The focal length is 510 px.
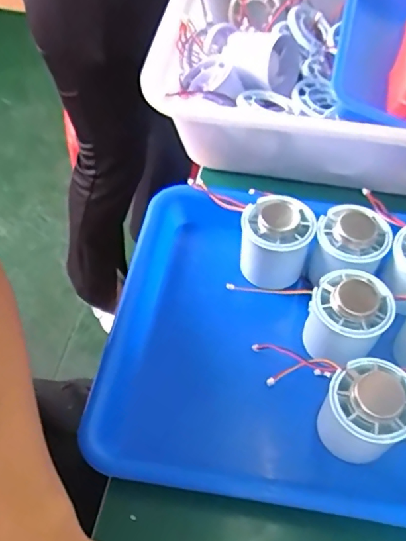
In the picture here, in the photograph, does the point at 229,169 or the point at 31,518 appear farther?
the point at 229,169

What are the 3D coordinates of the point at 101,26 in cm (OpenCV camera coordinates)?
(-11.5, -27.6, 62.4)

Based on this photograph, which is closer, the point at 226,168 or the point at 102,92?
the point at 226,168

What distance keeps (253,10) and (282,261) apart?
330mm

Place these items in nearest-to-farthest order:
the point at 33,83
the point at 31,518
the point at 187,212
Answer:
the point at 31,518 < the point at 187,212 < the point at 33,83

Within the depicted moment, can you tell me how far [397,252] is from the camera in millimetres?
379

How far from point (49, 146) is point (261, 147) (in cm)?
131.8

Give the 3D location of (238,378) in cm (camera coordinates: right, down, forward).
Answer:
(2.5, 7.9, 36.4)

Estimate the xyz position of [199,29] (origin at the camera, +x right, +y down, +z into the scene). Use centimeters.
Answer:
(-0.3, -23.1, 53.0)

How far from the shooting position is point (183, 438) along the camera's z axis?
324mm

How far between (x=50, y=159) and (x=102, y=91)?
3.104 feet

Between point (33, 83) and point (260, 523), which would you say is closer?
point (260, 523)

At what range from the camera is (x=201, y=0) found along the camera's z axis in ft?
1.818

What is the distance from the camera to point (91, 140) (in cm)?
81.5

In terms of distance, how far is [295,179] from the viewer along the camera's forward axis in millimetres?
488

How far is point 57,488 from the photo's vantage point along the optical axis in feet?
0.868

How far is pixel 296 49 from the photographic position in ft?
1.732

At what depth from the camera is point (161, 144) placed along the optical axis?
2.855 ft

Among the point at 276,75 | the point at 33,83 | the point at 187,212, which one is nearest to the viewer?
the point at 187,212

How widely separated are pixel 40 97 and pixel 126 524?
171.8 centimetres

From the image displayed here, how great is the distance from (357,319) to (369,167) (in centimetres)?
16.7

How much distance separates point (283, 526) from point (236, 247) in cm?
23.0

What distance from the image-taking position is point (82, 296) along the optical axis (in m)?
1.189
